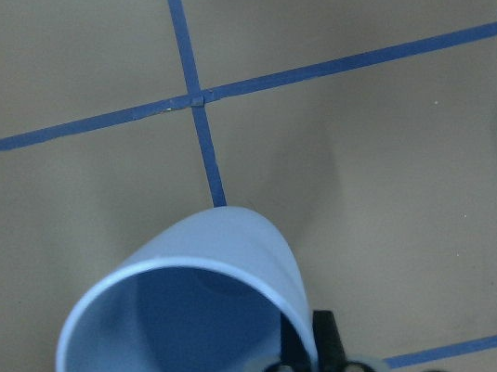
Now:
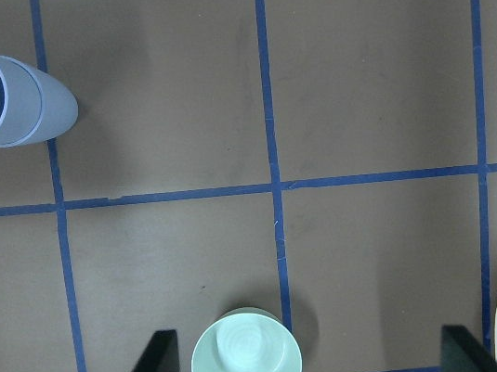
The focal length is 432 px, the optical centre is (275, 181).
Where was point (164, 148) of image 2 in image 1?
[401, 294]
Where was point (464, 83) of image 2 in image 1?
out of view
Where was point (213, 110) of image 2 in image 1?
[465, 233]
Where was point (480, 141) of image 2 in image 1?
out of view
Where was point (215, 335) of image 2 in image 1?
out of view
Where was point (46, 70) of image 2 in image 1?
[226, 207]
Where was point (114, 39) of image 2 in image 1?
[317, 153]
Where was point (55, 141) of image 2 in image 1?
hidden
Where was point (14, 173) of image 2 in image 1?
hidden
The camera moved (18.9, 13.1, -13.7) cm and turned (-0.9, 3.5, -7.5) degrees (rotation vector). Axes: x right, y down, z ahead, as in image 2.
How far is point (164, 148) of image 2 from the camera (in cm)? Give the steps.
Same point in image 1: (401, 294)
Lens distortion: small
Without the rotation = (401, 294) rotated by (0.9, -3.5, 7.5) degrees = (357, 299)
Disparity in x = 357 − 164 = 193 px
Pixels from centre = 357 − 275 = 82 px
Depth = (focal length × move right − pixels from centre × move ahead) / disparity = (432 × 18.9 − 82 × (-13.7)) / 193 = (8164.8 − (-1123.4)) / 193 = 9288.2 / 193 = 48.1 cm
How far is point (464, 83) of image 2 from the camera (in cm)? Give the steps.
Same point in image 1: out of view, so can't triangulate
Estimated depth ≈ 48.3 cm
